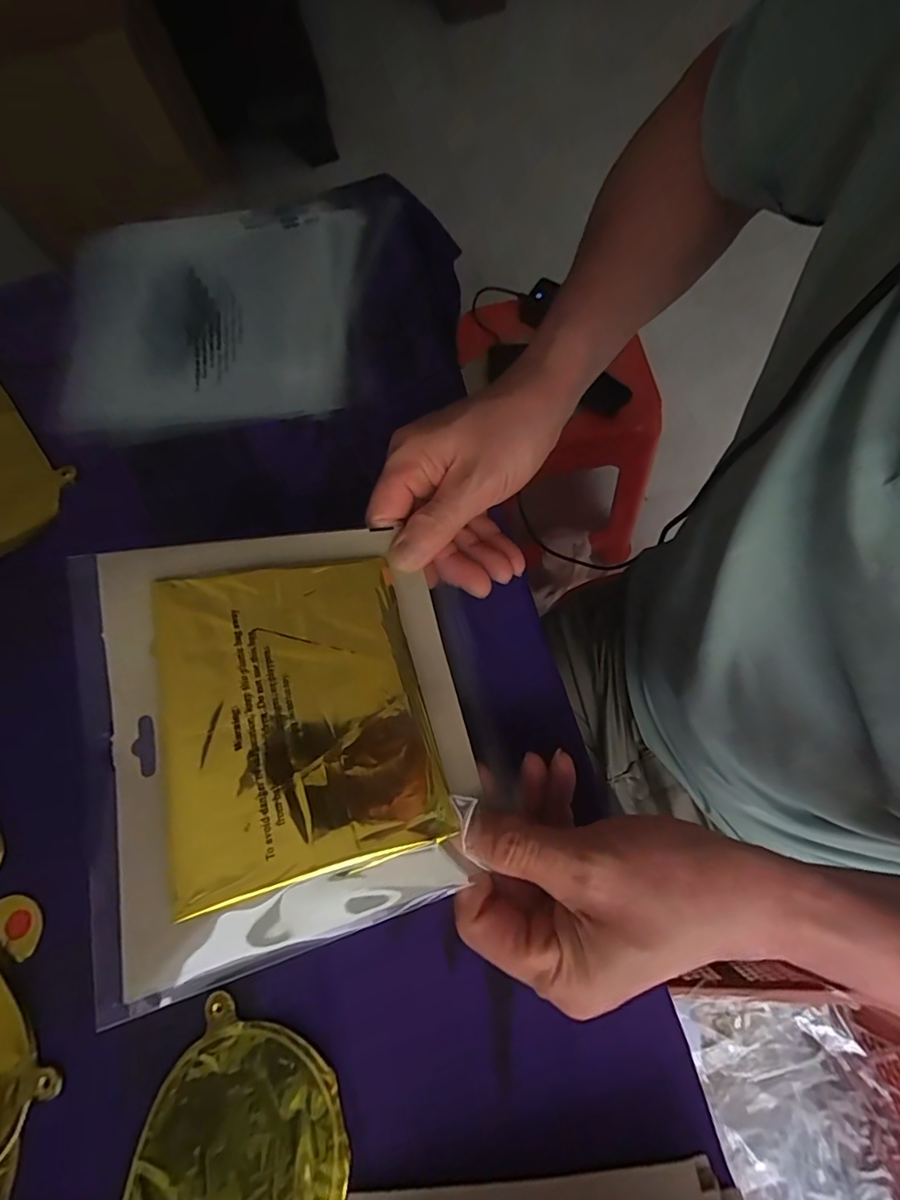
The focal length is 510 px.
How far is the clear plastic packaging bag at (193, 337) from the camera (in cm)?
41.7
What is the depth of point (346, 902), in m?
0.237
